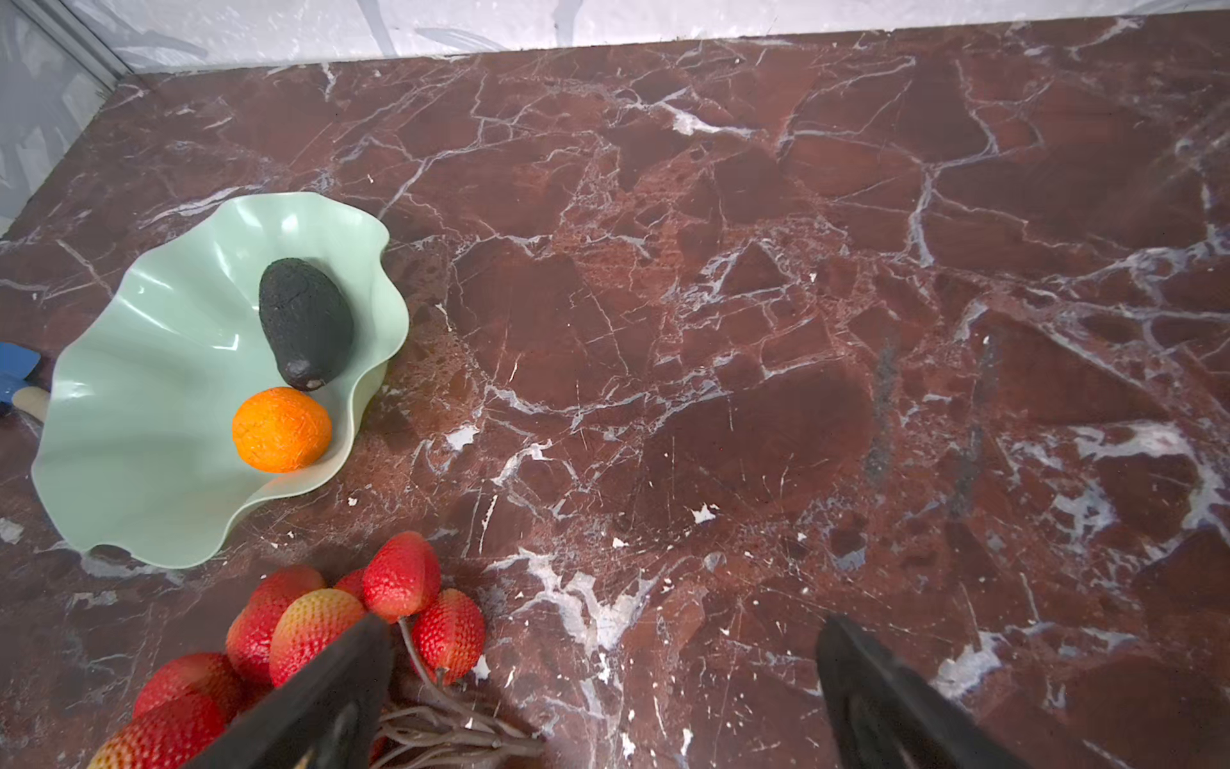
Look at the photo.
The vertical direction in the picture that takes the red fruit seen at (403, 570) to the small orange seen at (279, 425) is up.
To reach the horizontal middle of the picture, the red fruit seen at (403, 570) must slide right.
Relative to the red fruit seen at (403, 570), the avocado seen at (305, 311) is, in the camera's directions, 10 centimeters to the left, 13 centimeters up and 7 centimeters forward.
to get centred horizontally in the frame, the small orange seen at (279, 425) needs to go right.
